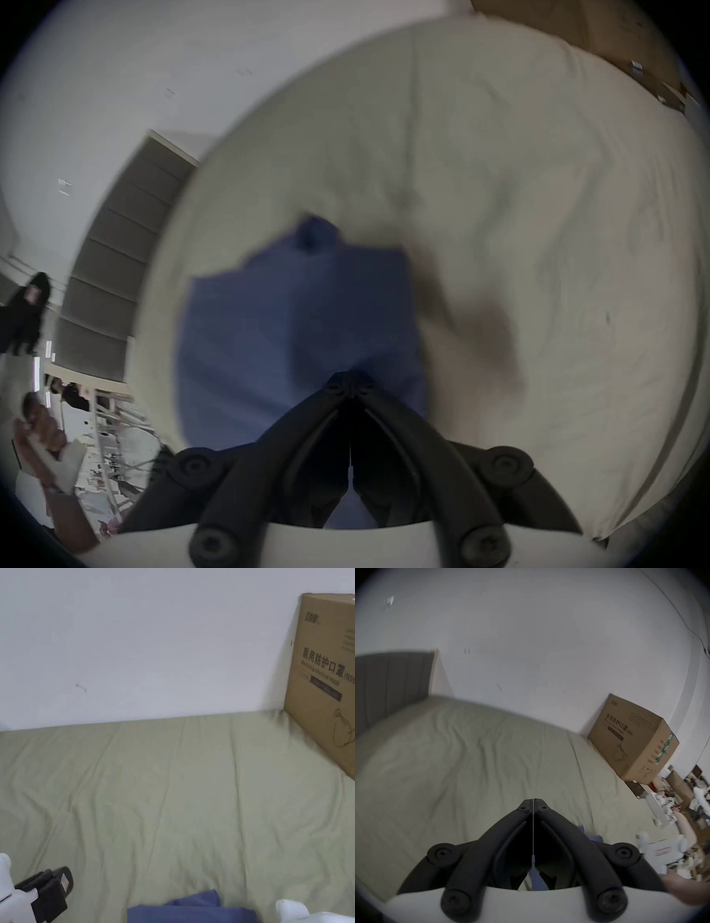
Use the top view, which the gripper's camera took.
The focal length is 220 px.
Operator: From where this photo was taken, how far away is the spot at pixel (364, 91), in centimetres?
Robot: 19.9 centimetres
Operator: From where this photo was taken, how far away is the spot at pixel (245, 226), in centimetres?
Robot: 20.5 centimetres
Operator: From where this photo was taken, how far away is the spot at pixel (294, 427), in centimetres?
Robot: 6.4 centimetres
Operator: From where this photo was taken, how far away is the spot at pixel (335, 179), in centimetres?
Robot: 16.3 centimetres
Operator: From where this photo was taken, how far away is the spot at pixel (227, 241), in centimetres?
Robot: 21.9 centimetres
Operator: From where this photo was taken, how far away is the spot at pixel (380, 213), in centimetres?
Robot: 13.4 centimetres
